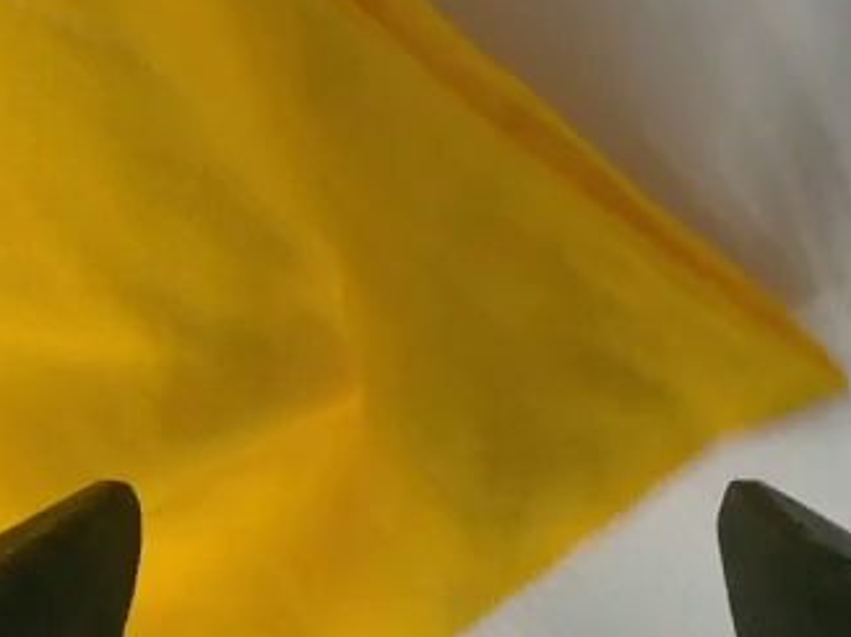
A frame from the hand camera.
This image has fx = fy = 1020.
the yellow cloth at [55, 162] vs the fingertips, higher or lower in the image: higher
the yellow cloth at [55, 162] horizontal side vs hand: left
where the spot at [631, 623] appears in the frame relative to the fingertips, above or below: below
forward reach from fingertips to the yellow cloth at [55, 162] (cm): 2.8
